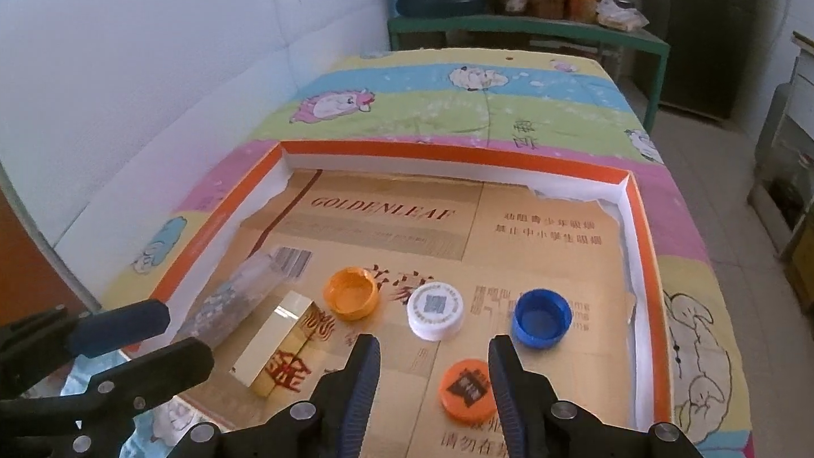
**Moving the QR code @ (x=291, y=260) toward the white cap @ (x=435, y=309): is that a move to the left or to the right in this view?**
Right.

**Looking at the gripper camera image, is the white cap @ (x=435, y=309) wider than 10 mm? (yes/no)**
Yes.

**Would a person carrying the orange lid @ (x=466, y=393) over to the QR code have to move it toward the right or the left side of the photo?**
Left.

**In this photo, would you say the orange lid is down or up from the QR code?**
Down.

